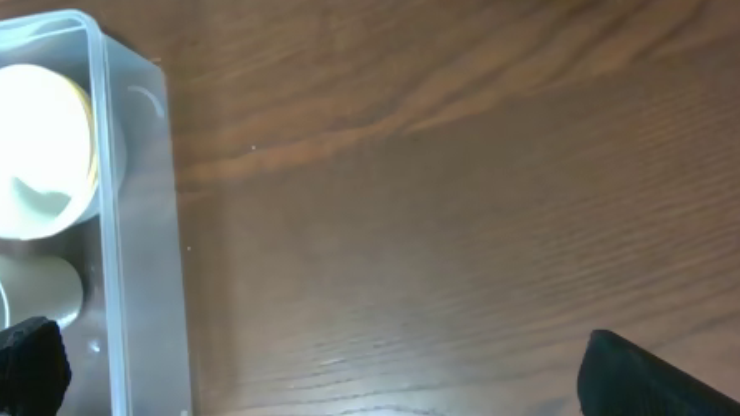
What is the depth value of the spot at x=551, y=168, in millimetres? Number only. 340
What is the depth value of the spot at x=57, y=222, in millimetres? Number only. 329
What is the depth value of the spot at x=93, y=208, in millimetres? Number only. 344
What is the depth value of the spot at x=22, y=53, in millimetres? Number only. 325
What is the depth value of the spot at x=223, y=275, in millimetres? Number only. 378
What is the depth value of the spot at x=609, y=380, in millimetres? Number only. 89
